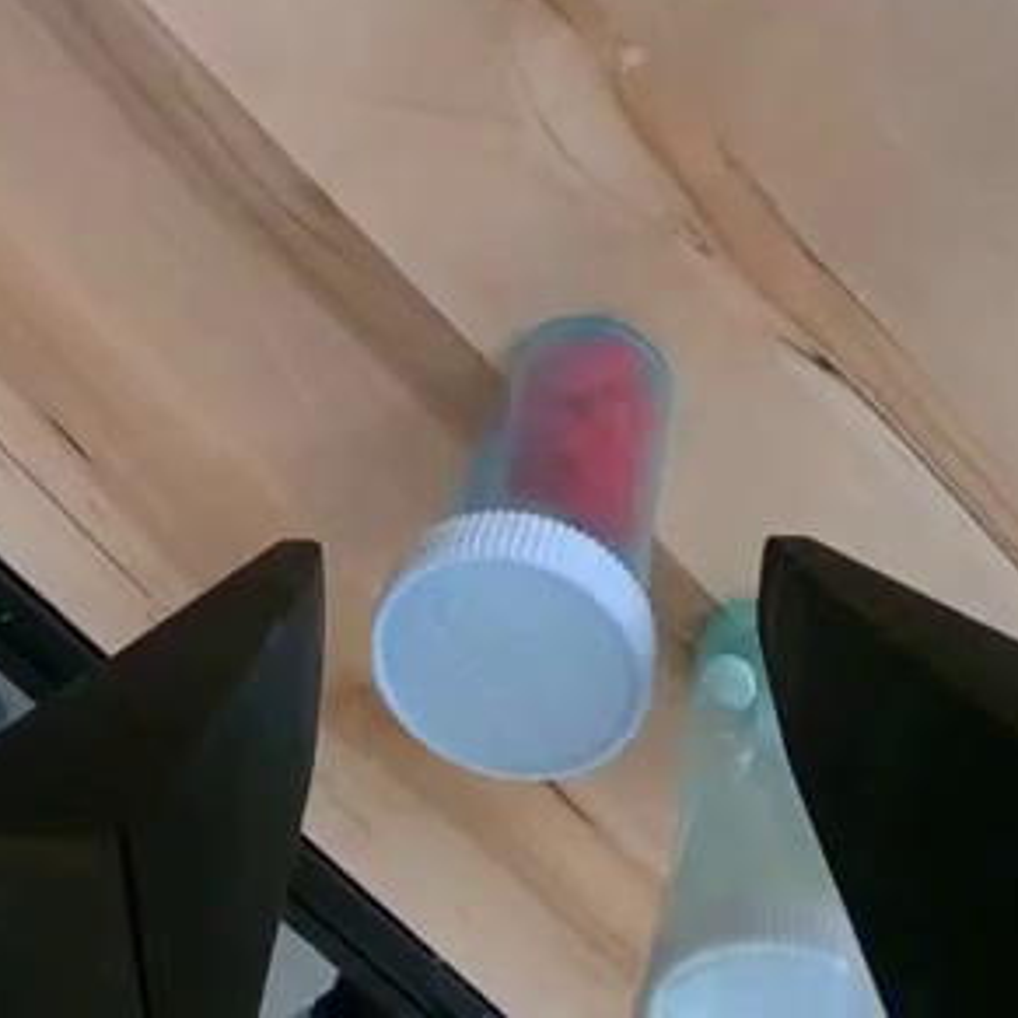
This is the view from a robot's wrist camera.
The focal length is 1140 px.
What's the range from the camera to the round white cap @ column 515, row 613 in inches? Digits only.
4.5
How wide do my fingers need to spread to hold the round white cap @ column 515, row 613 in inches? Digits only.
1.1
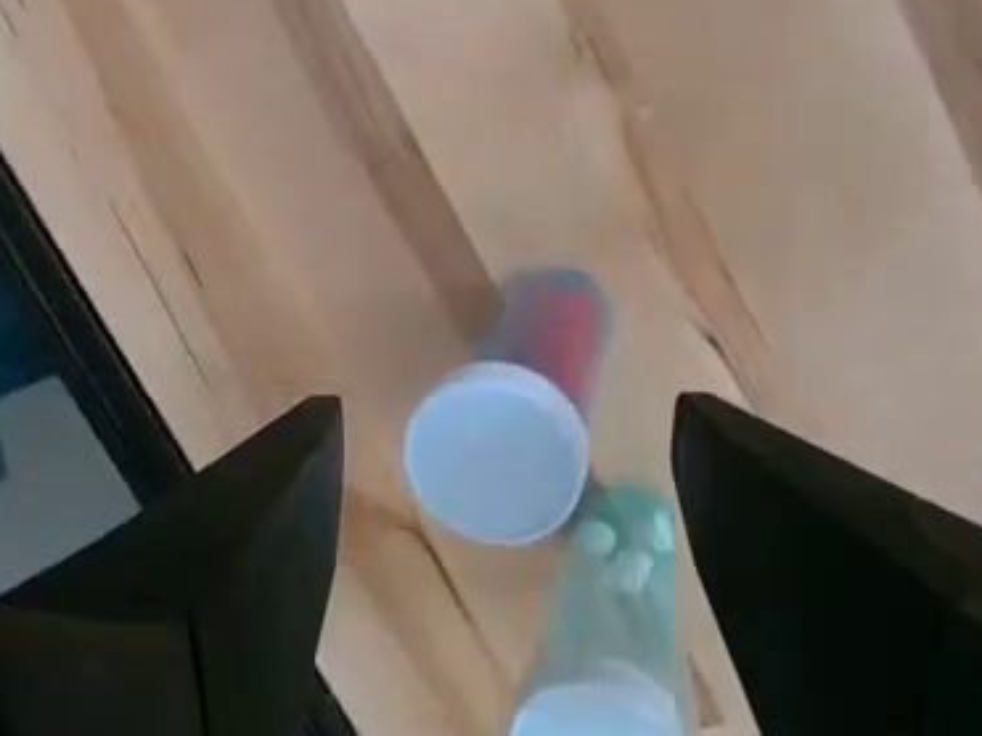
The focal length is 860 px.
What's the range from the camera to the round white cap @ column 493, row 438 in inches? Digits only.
4.9
